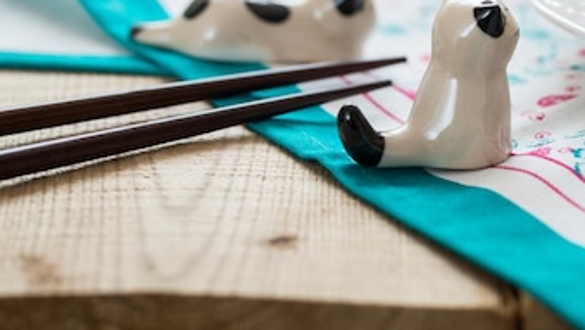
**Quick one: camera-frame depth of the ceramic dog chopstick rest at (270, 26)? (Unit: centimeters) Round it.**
Its depth is about 64 cm.

